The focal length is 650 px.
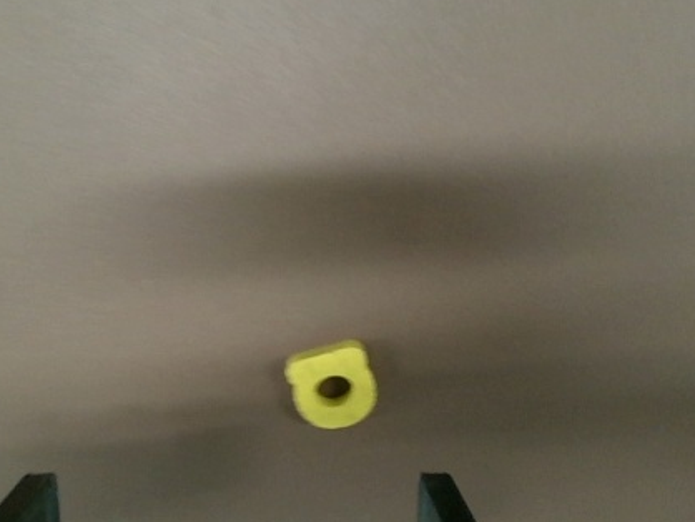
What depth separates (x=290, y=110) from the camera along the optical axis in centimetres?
18.5

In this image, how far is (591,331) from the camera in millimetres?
207

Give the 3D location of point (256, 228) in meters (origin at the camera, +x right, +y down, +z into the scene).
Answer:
(-0.028, -0.010, 0.193)

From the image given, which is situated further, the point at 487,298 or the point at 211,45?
the point at 487,298

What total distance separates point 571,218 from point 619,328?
3.9 cm

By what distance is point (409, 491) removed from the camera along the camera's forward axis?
0.216m

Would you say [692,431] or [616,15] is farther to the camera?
[692,431]

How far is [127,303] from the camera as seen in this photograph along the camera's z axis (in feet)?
0.640

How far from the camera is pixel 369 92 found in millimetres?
186

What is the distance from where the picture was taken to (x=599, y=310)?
8.09 inches

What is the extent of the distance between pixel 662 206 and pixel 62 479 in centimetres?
20.8

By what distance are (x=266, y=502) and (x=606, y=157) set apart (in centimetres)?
15.1

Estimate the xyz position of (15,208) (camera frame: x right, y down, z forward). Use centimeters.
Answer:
(-10.1, -1.6, 18.6)

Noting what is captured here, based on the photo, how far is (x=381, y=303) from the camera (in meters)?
0.201

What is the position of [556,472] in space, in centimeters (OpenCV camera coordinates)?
(6.7, 6.9, 21.8)

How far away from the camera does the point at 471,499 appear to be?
0.716 feet

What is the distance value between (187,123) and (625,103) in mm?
126

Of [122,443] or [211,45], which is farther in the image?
[122,443]

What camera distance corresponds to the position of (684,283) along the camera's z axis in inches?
8.06

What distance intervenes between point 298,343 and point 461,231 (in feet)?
0.198

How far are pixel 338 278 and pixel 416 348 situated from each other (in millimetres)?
33
